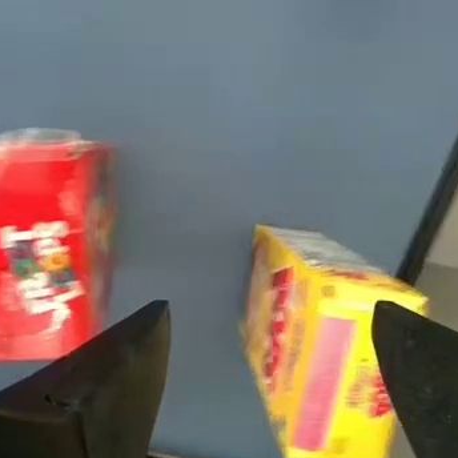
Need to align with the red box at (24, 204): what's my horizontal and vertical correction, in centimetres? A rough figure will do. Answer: 7 centimetres to the left, 2 centimetres up.
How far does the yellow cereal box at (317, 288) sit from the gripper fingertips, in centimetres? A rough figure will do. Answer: About 6 centimetres.
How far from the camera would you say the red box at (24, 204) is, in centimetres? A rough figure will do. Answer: About 12 centimetres.
